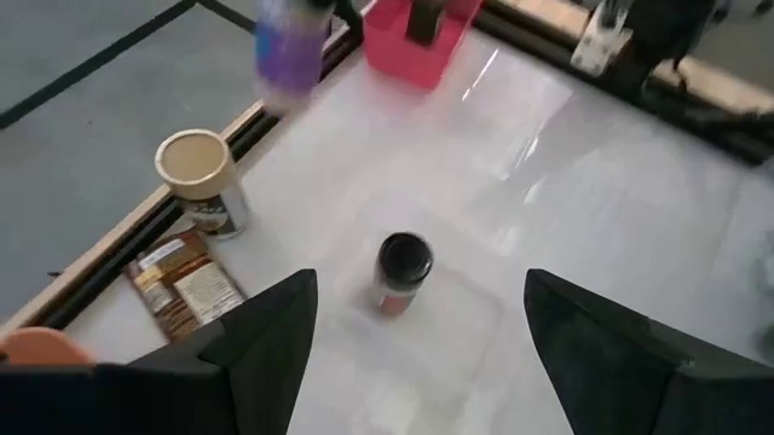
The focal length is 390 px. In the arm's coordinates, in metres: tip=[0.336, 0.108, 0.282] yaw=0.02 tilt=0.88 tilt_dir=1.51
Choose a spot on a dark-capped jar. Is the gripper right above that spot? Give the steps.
Dark-capped jar: pixel (402, 268)
Going straight down, the gripper lands at: (372, 399)
Error right in the image ~ 0.016 m
Error up in the image ~ 0.084 m
Image right, in the arm's axes = (cos(yaw), sin(yaw)) = (cos(0.02), sin(0.02)) = (1.000, 0.020)
Image up, in the arm's axes = (-sin(yaw), cos(yaw)) = (-0.020, 1.000)
Move = error right * image right + error up * image up = 0.016 * (1.000, 0.020) + 0.084 * (-0.020, 1.000) = (0.014, 0.084) m
Goal = tip + move = (0.336, 0.108) + (0.014, 0.084) = (0.350, 0.192) m
Distance to move = sqrt(0.014**2 + 0.084**2) = 0.085 m
Lined up (within 0.02 m)? 0.085 >= 0.02, so no
